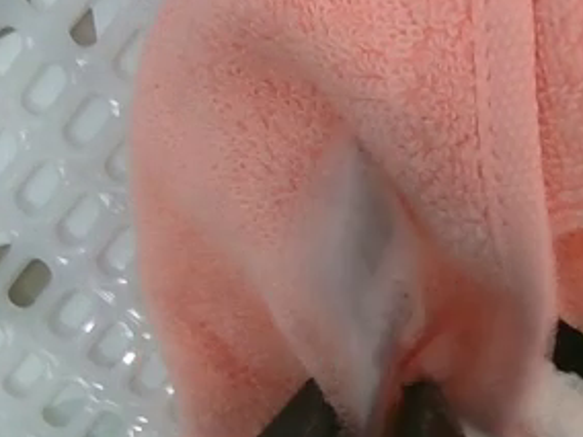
Q: Which is further off, pixel x=144, y=431 or pixel x=181, y=161? Answer in JSON.
A: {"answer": "pixel x=144, y=431"}
Q: Can you tell how far pixel x=44, y=142 is from the camera, in centimeters? Roughly is fine. Answer in JSON.
A: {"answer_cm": 16}
Q: Say how much deeper pixel x=15, y=271 sits than pixel x=452, y=200. I need it in centimeters. Roughly is fine. Answer in JSON.
A: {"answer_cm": 5}
Q: Estimate the camera's range to pixel x=118, y=275. I need it in centimeters. Roughly is fine. Answer in JSON.
A: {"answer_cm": 16}
Q: depth of pixel x=105, y=386
I need it in centimeters. Roughly is fine. Answer in JSON.
A: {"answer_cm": 16}
